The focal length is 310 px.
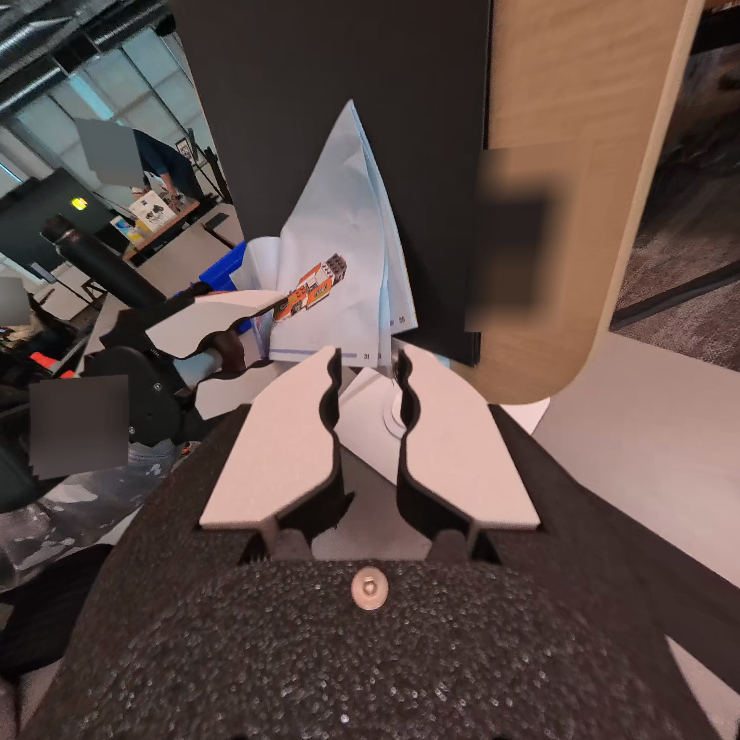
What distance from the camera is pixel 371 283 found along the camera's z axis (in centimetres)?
15.2

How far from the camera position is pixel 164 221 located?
2652 millimetres

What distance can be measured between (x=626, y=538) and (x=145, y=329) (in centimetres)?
35.1

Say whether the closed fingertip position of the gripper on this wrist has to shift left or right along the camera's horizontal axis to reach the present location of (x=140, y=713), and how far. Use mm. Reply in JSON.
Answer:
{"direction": "left", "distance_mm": 28}

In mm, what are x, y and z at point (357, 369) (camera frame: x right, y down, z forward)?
(-19, 0, 446)

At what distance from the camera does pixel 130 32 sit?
14.529 ft

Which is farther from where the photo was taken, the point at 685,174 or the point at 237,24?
the point at 685,174

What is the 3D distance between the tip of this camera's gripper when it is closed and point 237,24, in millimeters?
206

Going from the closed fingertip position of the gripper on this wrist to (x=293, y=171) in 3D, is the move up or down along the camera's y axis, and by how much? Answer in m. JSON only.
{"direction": "up", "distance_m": 0.114}

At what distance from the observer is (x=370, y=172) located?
0.447 ft

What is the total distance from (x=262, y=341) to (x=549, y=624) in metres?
0.240

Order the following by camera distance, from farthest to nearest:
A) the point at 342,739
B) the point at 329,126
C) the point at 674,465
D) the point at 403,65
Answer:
the point at 674,465 → the point at 329,126 → the point at 403,65 → the point at 342,739

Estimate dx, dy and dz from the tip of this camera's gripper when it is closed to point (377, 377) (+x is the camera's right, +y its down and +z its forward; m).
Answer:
(0.009, 0.019, 0.267)

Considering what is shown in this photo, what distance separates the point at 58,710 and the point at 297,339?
6.19 inches

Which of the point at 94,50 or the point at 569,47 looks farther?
the point at 94,50

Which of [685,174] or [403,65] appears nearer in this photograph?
[403,65]

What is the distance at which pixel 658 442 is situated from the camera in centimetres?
23.6

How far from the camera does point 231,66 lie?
20.2 centimetres

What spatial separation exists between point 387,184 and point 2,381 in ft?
14.003

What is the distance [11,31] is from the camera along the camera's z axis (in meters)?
3.447

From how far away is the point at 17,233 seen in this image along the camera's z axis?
446.2 cm

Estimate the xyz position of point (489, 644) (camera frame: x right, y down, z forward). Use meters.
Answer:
(0.017, 0.039, 0.043)

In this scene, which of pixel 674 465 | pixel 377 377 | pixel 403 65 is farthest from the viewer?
pixel 377 377

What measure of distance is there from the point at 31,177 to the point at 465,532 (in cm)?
737.3

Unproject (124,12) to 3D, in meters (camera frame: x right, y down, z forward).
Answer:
(-3.326, -4.840, 4.203)

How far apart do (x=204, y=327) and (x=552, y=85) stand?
0.201 meters

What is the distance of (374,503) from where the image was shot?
1.017ft
